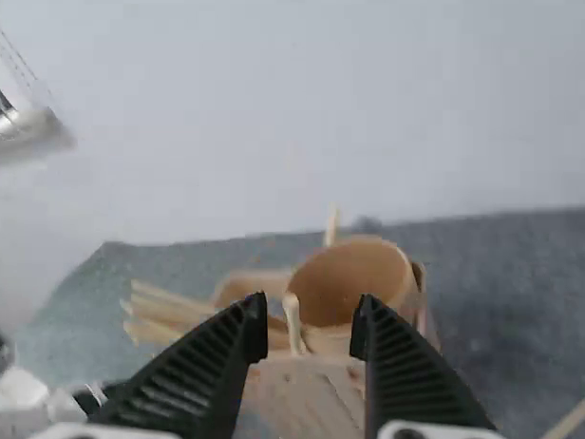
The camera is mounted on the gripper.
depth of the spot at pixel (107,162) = 66.9 cm.
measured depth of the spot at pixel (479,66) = 40.5 cm.
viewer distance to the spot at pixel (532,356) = 35.6 cm.
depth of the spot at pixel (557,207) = 45.6 cm.
